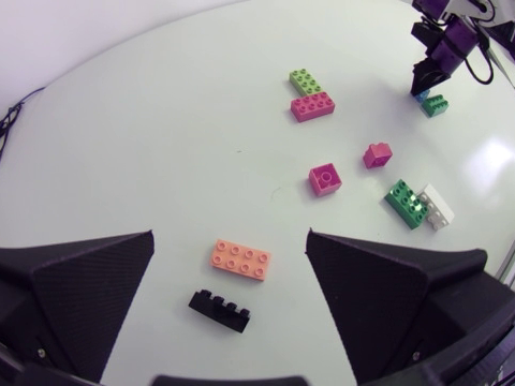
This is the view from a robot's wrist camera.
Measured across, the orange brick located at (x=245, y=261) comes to 31 millimetres.
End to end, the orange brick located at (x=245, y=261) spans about 61 millimetres.
